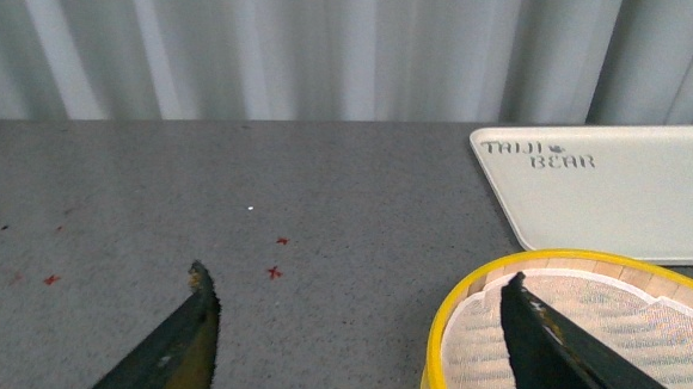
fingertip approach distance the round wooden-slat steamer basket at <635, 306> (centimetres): 18.7
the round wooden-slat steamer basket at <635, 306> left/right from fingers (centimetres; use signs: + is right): 23.2
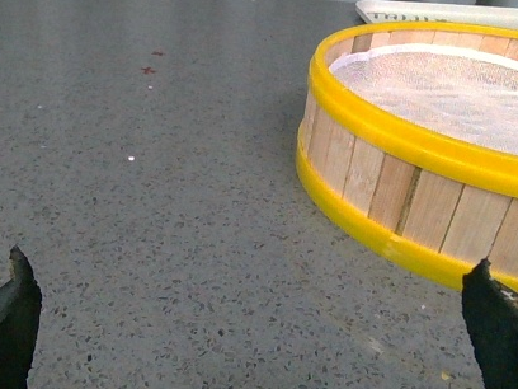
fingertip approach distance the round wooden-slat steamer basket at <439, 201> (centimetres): 10.7
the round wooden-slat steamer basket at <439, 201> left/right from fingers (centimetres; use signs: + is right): 9.4
